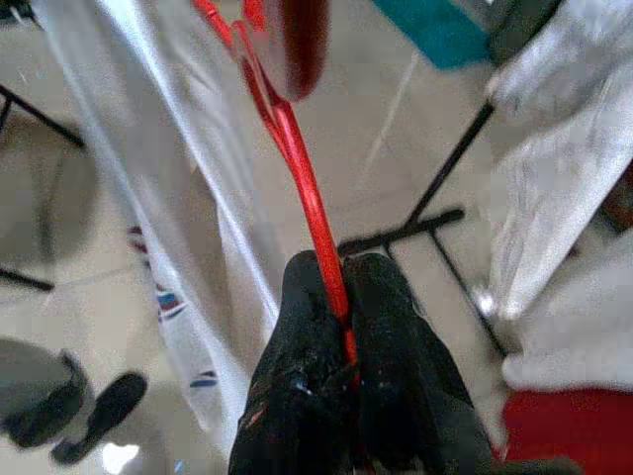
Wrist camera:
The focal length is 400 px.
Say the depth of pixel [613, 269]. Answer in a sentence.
It's about 51.8 centimetres away.

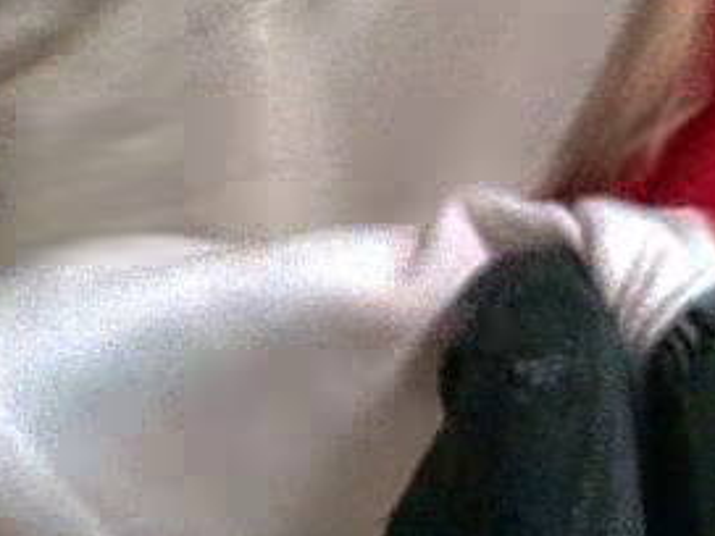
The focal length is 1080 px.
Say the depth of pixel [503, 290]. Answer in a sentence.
It's about 8.3 centimetres away.

